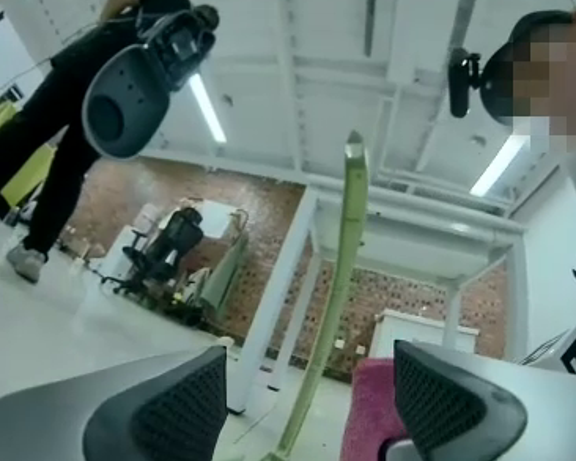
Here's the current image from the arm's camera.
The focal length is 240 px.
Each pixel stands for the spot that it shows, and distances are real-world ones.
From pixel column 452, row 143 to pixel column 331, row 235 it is 2.6 metres.
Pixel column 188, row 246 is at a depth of 2.6 metres.
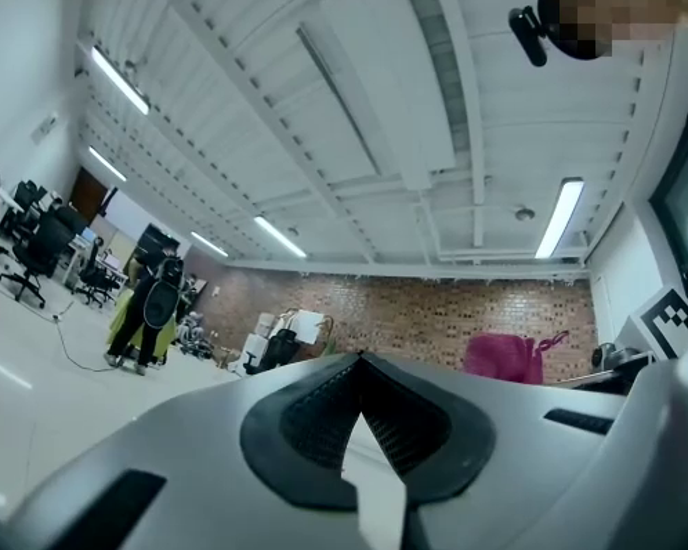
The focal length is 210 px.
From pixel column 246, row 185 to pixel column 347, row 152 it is 2.0 metres.
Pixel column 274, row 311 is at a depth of 4.5 metres.
